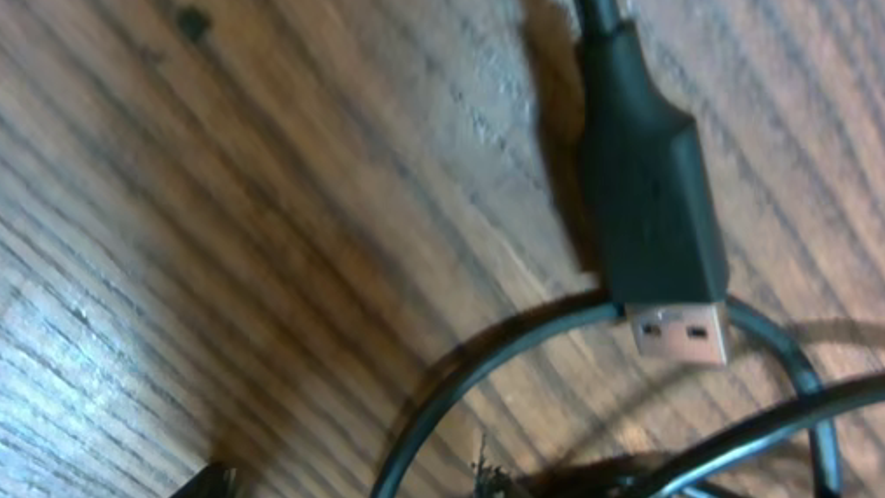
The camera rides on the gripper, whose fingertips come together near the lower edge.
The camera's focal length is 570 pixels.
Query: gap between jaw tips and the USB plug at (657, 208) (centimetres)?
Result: 6.4 cm
